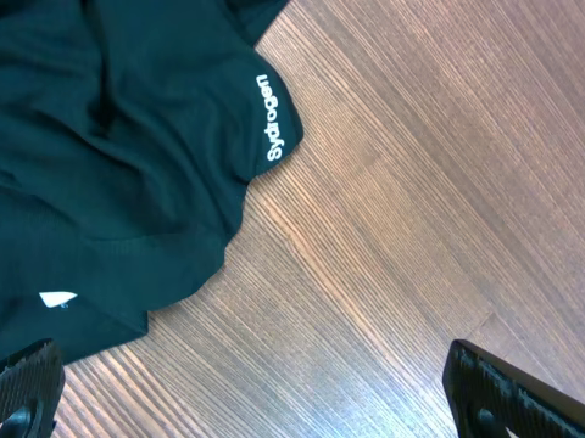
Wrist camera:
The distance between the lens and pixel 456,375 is 9.4 centimeters.
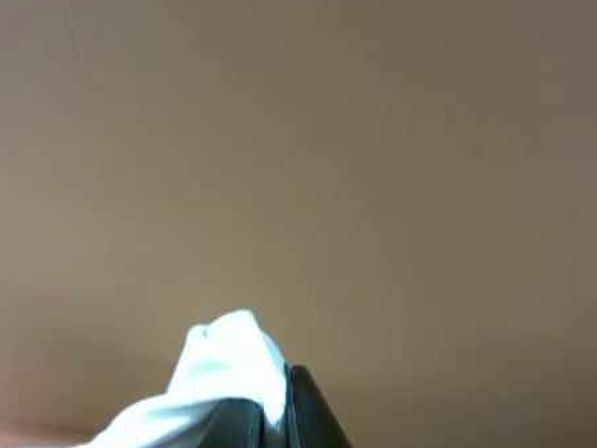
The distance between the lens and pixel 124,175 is 34.9 centimeters.
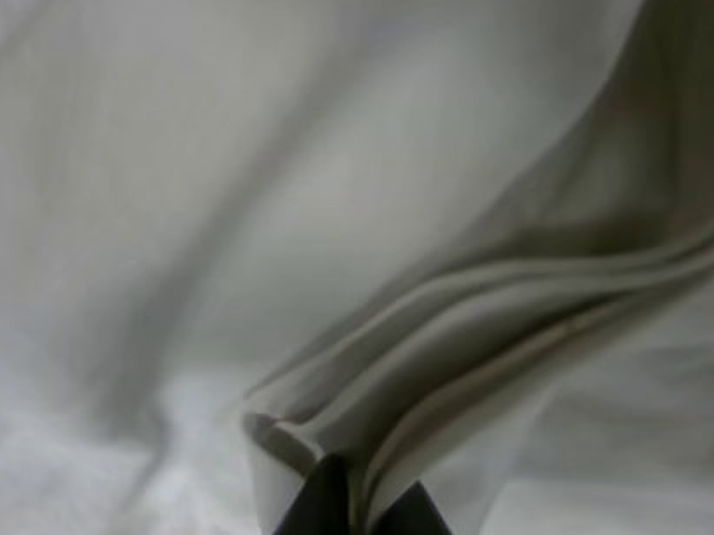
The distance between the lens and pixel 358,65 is 7.9 centimeters.
